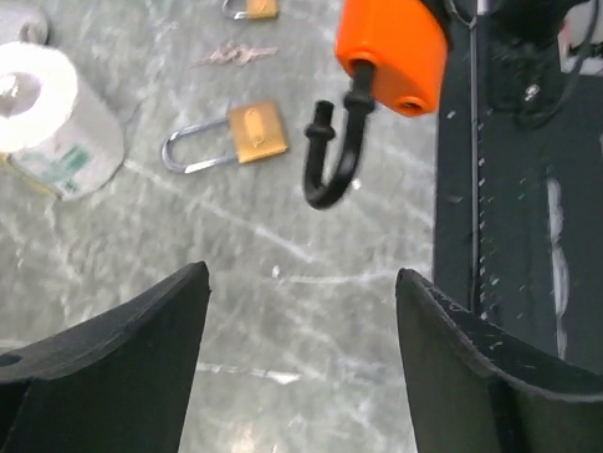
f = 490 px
Which of these is closer to the viewer: the surface at x=272, y=372 or the surface at x=470, y=19? -> the surface at x=470, y=19
Work out how far the surface at x=470, y=19 is from the surface at x=67, y=169. -> 14.0 in
What's the depth to the surface at x=67, y=169? -> 16.1 in
depth from camera for the surface at x=149, y=169 -> 18.1 in
What depth does the camera see the surface at x=93, y=311 at? -> 16.5 in
Need depth of the surface at x=269, y=275 from the camera. -> 16.5 in
At what distance from the camera does the surface at x=236, y=288 appear? -> 16.4 in
Quick check: how far is the surface at x=149, y=169 from the surface at x=272, y=372? -> 8.6 in
